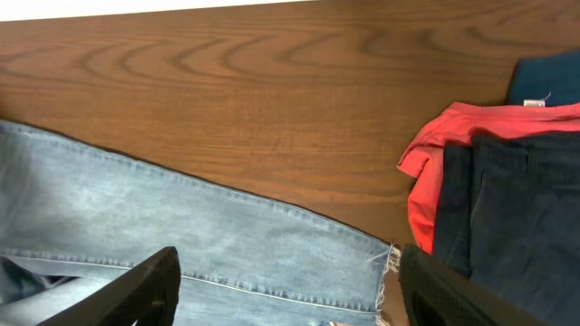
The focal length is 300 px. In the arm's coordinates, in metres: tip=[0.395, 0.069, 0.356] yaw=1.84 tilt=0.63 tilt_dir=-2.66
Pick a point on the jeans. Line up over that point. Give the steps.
Jeans: pixel (283, 267)
Going straight down, the gripper lands at: (324, 228)
Offset right in the picture ≈ -0.064 m
Offset up in the picture ≈ -0.060 m
Picture right, in the arm's axes = (cos(yaw), sin(yaw)) = (cos(1.84), sin(1.84)) = (-0.266, 0.964)
Picture up, in the arm's axes = (-sin(yaw), cos(yaw)) = (-0.964, -0.266)
Move = offset right · picture right + offset up · picture up = -0.064 · (-0.266, 0.964) + (-0.060) · (-0.964, -0.266) = (0.075, -0.046) m
Goal = tip + move = (0.395, 0.069) + (0.075, -0.046) = (0.470, 0.023) m
Distance to move = √(0.075² + (-0.046)²) = 0.088 m
Lined up already (within 0.02 m)? 0.088 ≥ 0.02, so no
